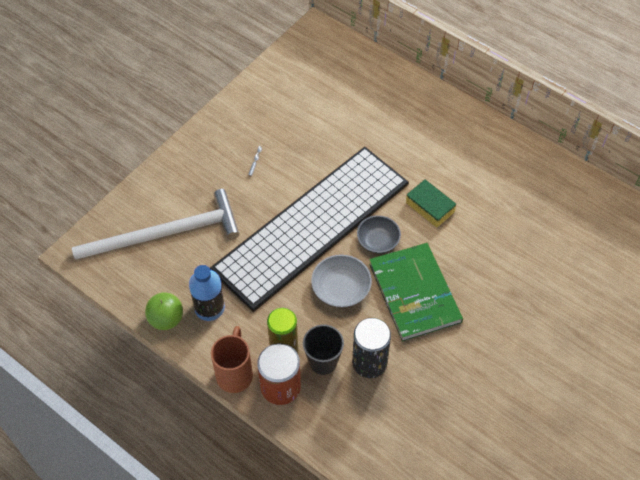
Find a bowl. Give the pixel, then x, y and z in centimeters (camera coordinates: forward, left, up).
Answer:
(378, 234), at (197.1, -11.8, 1.1)

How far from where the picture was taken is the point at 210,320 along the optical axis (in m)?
1.872

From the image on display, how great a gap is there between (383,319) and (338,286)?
11.1 cm

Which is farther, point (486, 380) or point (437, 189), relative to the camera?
point (437, 189)

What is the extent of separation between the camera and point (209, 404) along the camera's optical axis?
8.537ft

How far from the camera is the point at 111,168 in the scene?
9.901ft

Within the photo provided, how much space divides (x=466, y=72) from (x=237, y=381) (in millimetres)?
857

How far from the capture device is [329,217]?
1978mm

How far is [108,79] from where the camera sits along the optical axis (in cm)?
321.1

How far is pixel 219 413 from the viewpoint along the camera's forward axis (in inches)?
101.91

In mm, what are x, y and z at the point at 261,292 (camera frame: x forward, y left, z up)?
(1886, 113, -101)

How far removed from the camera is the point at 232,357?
181.7cm

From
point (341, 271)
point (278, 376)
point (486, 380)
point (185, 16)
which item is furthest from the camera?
point (185, 16)

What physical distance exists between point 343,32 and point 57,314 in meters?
1.153

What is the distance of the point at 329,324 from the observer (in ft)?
6.129

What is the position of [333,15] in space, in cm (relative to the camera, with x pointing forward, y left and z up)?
(228.9, -3.2, 52.5)

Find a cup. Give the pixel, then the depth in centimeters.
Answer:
[323,348], 183.1 centimeters

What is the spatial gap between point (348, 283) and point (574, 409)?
0.483 meters

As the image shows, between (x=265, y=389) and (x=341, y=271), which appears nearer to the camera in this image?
(x=265, y=389)
